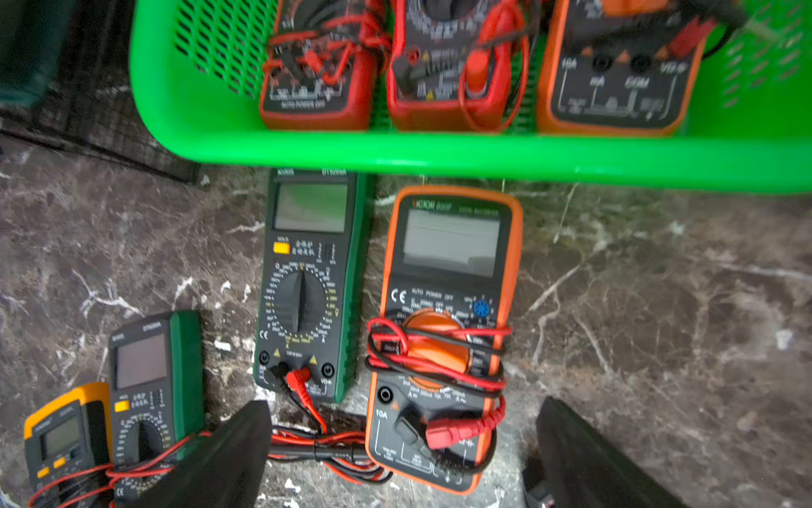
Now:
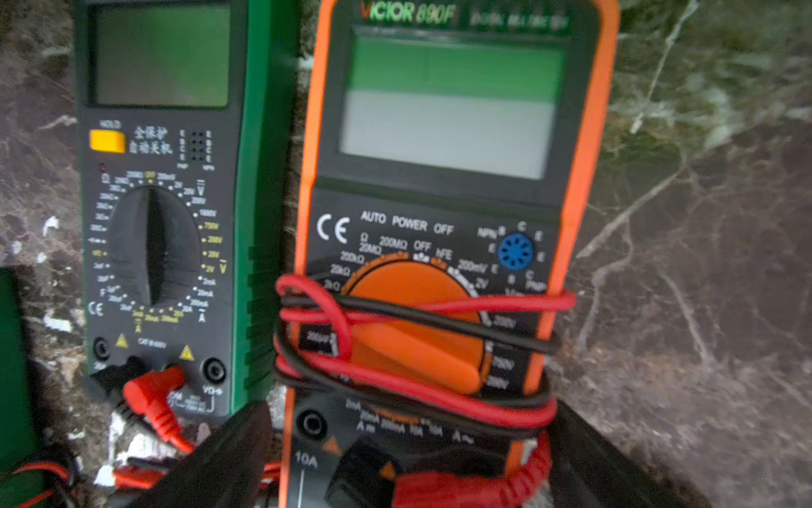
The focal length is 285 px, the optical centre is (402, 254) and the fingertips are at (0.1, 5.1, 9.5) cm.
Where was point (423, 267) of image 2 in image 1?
[440, 314]
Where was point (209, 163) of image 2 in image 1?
[333, 260]
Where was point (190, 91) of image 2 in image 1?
[325, 224]
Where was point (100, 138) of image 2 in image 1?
[277, 246]
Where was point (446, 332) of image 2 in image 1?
[451, 345]
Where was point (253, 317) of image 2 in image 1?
[350, 340]
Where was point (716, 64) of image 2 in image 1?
[594, 209]
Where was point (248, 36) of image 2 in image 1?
[355, 199]
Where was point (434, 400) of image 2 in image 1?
[448, 375]
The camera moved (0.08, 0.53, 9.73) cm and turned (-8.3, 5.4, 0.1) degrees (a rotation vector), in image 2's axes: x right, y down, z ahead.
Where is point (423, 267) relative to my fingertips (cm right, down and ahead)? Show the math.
Match in image 1: (440, 314)
Lens distortion: small, but non-square pixels can throw off triangulation
Depth by eye ≈ 7.7 cm
Right of the camera = (x - centre x) · depth / focal length = (423 - 402) · 7.7 / 285 = 0.6 cm
Down from the camera = (y - centre y) · depth / focal length = (267 - 254) · 7.7 / 285 = 0.4 cm
From the fingertips = (right, down, depth) - fingertips = (0.6, 0.4, 7.7) - (0.1, 5.1, 9.5) = (0.5, -4.7, -1.8) cm
Between the fingers? no
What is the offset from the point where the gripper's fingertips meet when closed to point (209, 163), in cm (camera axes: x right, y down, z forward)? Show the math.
Match in image 1: (333, 260)
Lens distortion: small
With the camera's turn undone = (333, 260) rotated by (8.3, -5.4, -0.1) degrees = (303, 218)
Disparity in x = 303 - 209 = 94 px
Pixels from centre = 303 - 402 = -99 px
Depth = (focal length · move right - pixels from centre · move ahead) / disparity = (285 · 0.08 - (-99) · 9.73) / 94 = (22.8 - (-963.27)) / 94 = 986.07 / 94 = 10.5 cm
Right of the camera ≈ -7.1 cm
Down from the camera ≈ -3.1 cm
From the fingertips = (right, down, depth) - fingertips = (-7.1, -3.1, 10.5) - (0.1, 5.1, 9.5) = (-7.2, -8.2, 1.0) cm
Between the fingers? no
